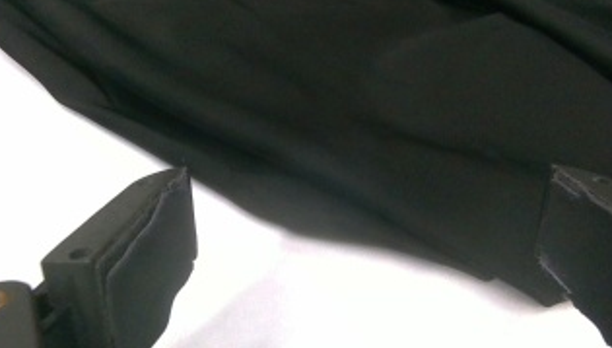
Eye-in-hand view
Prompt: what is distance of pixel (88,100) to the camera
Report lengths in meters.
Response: 0.164 meters

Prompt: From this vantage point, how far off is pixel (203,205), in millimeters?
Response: 146 millimeters

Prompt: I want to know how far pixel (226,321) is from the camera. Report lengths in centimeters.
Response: 13.1 centimeters

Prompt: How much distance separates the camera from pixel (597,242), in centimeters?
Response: 7.5 centimeters

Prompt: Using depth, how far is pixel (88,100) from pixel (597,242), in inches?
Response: 6.6 inches

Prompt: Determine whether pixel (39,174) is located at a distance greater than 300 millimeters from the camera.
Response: No

